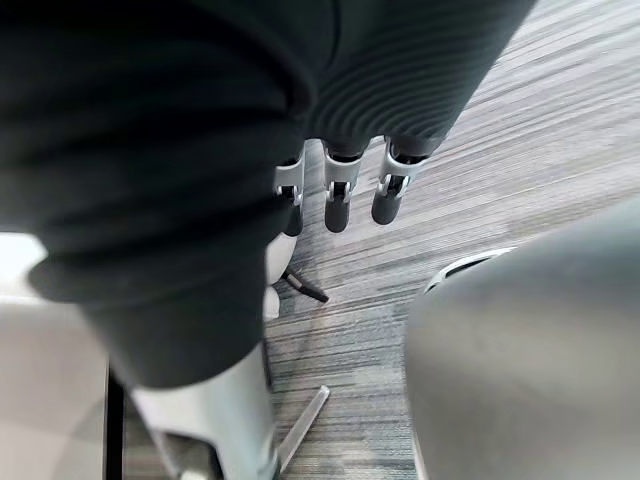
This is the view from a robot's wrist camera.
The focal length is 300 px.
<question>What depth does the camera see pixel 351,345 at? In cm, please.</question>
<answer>60.3 cm</answer>
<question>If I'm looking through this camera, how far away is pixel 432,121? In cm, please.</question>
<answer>8.0 cm</answer>
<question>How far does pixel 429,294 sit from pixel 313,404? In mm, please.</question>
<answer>566 mm</answer>
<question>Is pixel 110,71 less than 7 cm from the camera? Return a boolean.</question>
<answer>True</answer>
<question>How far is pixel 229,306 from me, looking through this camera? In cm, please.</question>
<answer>6.1 cm</answer>
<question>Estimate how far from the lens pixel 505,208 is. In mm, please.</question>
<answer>528 mm</answer>
